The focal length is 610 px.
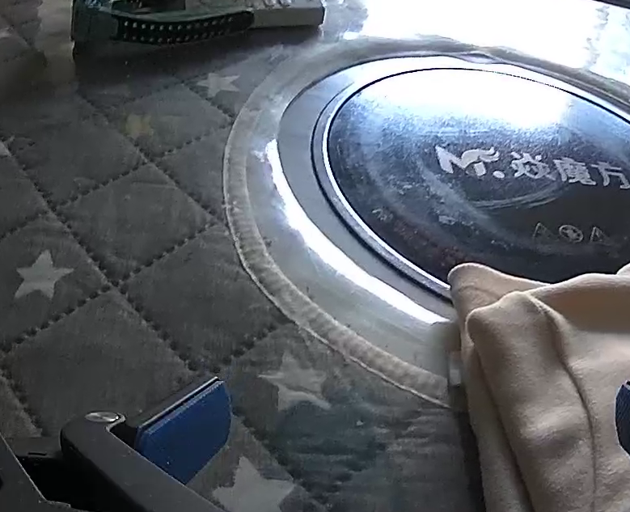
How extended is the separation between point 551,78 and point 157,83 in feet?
0.882

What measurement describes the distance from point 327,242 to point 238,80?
5.49 inches

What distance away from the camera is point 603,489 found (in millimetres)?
141

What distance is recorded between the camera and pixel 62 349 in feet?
0.629

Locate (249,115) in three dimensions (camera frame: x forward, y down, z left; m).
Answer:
(0.310, -0.073, 0.036)

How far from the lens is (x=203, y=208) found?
0.252 metres

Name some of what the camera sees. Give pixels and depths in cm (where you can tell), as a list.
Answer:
- grey star-quilted round table (17,195): 24.7 cm
- black circular glass hob (526,171)

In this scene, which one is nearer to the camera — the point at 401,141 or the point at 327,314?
the point at 327,314

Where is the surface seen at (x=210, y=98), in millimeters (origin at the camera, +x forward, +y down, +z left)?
(319, -85, 59)

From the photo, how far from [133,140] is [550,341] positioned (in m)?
0.212

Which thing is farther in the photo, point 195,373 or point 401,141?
point 401,141

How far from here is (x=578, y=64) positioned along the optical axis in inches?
16.36

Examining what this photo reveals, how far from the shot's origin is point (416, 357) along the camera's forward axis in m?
0.204

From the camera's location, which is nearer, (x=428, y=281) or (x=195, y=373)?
(x=195, y=373)

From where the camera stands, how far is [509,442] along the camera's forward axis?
0.167m

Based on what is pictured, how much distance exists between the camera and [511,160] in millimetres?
308

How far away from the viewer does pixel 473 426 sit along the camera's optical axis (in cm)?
17.8

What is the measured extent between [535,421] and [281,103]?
0.730 ft
